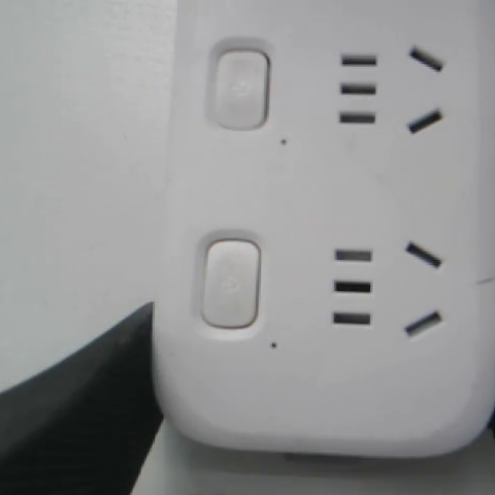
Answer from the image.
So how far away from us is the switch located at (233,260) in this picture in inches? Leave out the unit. 3.9
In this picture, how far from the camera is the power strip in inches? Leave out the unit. 3.8
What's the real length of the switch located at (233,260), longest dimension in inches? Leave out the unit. 0.7
